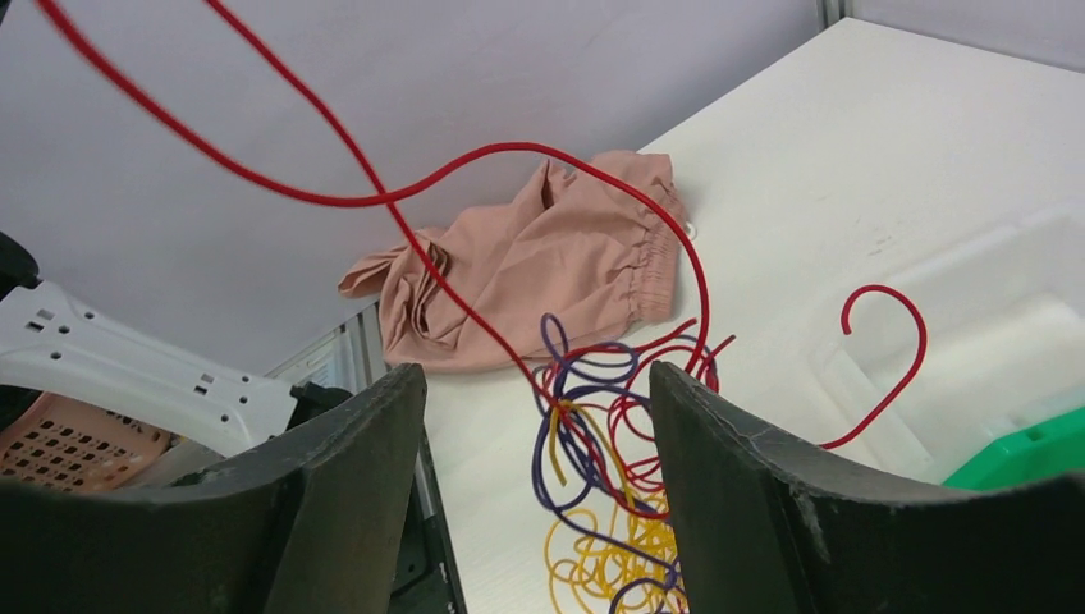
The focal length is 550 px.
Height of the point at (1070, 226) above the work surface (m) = 0.07
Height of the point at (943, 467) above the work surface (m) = 0.06
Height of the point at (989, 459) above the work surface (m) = 0.07
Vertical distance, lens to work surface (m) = 0.41
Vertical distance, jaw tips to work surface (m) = 0.30
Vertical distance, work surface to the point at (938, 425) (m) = 0.00
